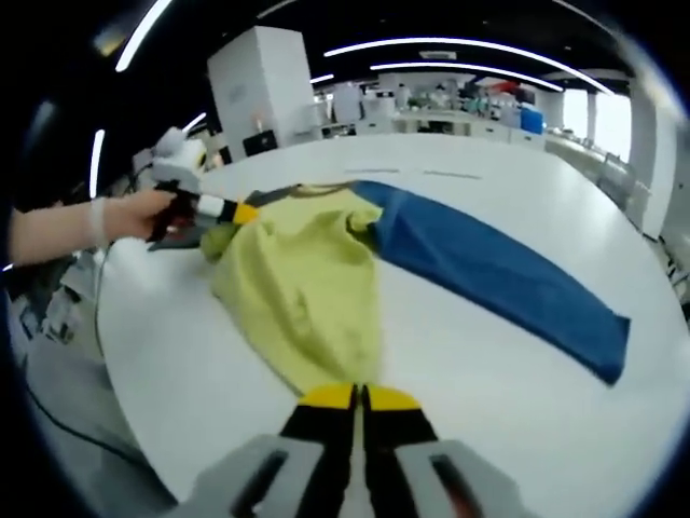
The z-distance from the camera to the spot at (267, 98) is 74 inches.
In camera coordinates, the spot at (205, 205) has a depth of 9 inches.
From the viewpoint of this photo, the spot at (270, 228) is 9 inches away.
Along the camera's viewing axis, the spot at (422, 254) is 8 inches out.
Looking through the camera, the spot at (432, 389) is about 5 inches away.
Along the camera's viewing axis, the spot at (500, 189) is 13 inches out.
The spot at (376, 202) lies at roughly 12 inches from the camera.
